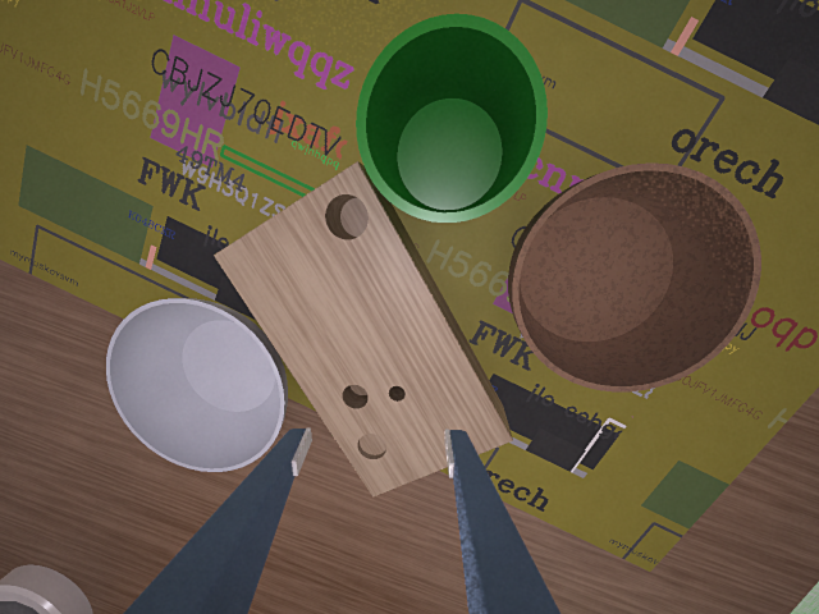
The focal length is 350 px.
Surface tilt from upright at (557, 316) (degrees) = 90
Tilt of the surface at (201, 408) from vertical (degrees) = 43
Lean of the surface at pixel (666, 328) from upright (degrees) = 17
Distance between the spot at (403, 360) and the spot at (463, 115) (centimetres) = 13
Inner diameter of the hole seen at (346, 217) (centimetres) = 2
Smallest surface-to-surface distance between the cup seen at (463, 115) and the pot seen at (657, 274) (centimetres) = 2
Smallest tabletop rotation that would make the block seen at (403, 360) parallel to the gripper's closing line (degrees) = 60
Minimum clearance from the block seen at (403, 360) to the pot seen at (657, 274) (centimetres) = 3
